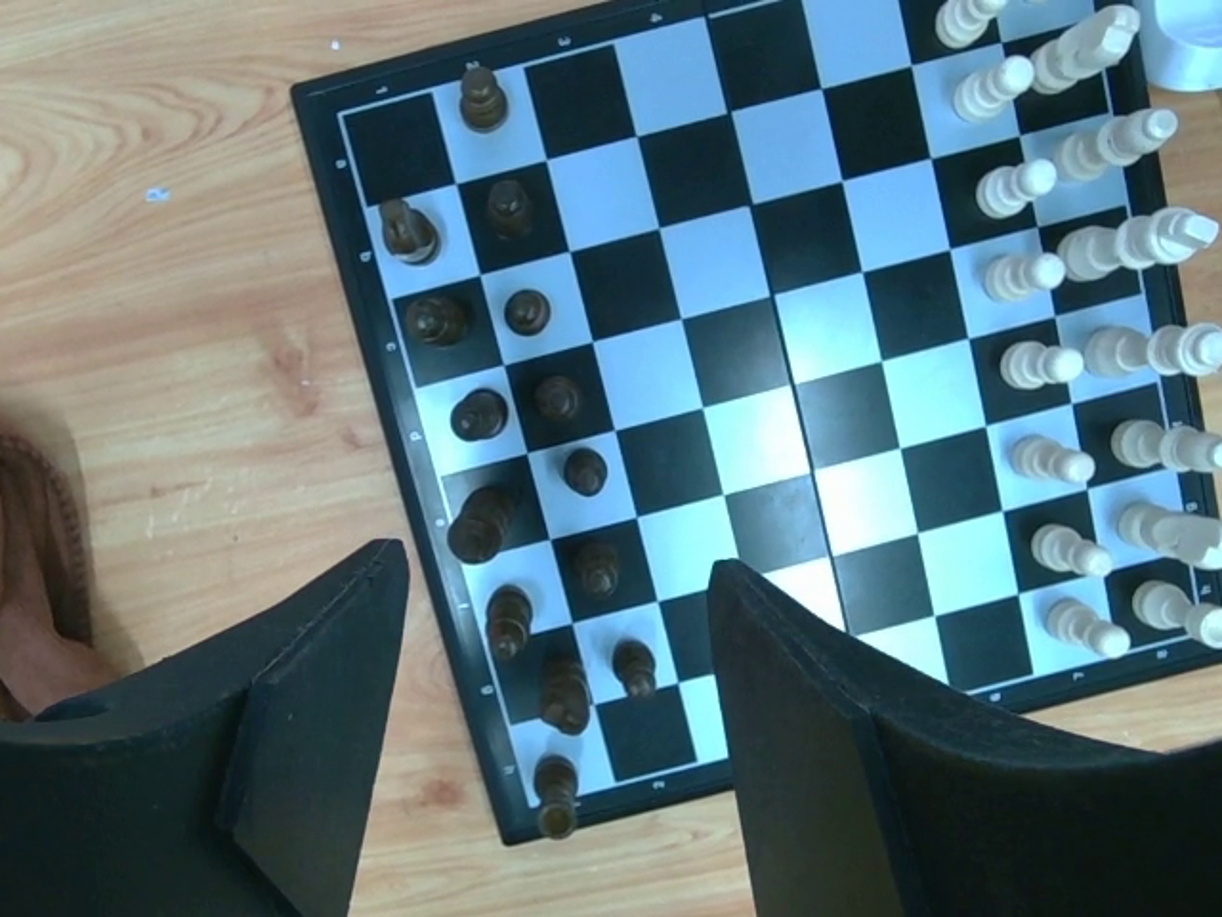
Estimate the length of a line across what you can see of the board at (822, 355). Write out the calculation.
Physical size ≈ 27.8 cm
Opposite edges: (396, 466), (1165, 267)
Size in the image = sqrt((1165 - 396)^2 + (466 - 267)^2) = 794 px
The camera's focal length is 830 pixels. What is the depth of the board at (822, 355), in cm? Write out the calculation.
Depth = focal length * physical size / size in the image = 830 * 27.8 / 794 = 29.1 cm
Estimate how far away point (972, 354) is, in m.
0.287
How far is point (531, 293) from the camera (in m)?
0.271
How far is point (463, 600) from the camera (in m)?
0.297
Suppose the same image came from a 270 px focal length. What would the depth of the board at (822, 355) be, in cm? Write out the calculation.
Depth = focal length * physical size / size in the image = 270 * 27.8 / 794 = 9.5 cm
